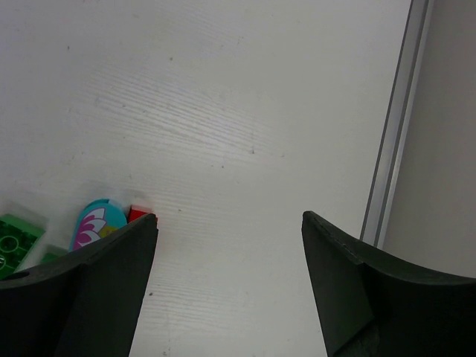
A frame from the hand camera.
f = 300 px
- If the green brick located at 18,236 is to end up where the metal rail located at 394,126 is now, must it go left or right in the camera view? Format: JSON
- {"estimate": "right"}
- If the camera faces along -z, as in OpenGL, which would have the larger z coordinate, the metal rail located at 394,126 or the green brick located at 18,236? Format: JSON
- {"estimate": "the green brick"}
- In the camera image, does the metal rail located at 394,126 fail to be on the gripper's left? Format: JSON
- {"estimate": "yes"}
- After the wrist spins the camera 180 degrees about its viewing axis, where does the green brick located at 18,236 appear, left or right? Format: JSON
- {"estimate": "right"}
